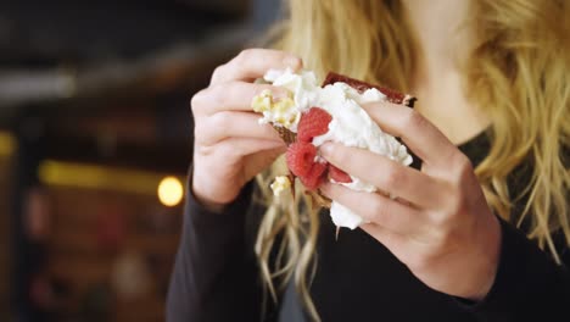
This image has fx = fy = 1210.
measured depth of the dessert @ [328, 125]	720mm.
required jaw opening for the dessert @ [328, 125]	95mm.
